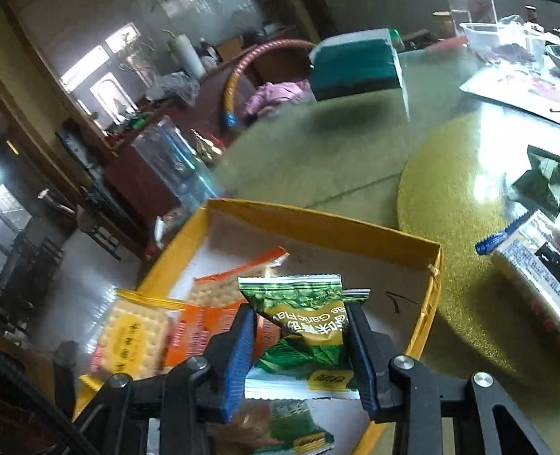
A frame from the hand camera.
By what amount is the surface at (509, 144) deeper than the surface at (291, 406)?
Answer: 3.2 inches
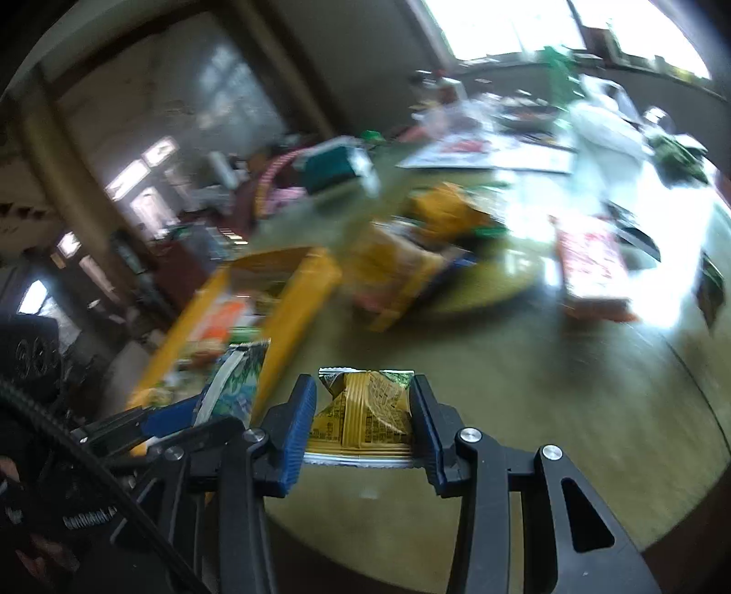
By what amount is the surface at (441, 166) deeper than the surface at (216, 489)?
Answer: 14.4 inches
